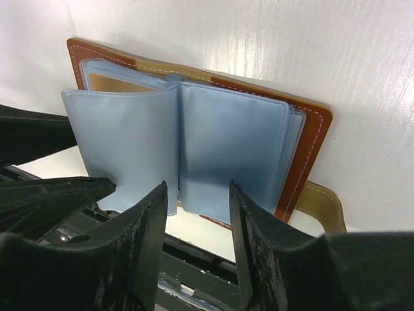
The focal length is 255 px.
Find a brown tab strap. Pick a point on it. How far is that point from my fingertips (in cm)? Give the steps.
Where the fingertips would meet: at (198, 190), depth ≈ 14.9 cm
Brown tab strap: at (323, 204), depth ≈ 13.3 cm
Forward = object depth - fingertip depth = 13.3 - 14.9 = -1.6 cm
Right of the fingertips ≈ 6.7 cm
Down from the fingertips ≈ 0.5 cm
Distance = √(forward² + right² + down²) = √((-1.6)² + 6.7² + 0.5²) = 6.9 cm
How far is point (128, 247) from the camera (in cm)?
7.9
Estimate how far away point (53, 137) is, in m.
0.152
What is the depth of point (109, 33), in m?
0.140
